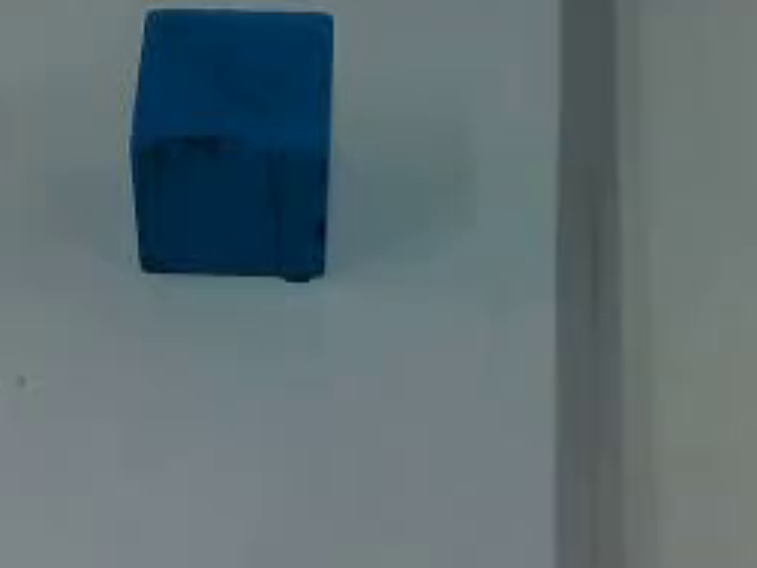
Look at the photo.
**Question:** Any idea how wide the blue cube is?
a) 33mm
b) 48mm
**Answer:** b) 48mm

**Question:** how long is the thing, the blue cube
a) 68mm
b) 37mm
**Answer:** a) 68mm

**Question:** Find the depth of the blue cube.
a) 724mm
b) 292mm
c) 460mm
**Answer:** c) 460mm

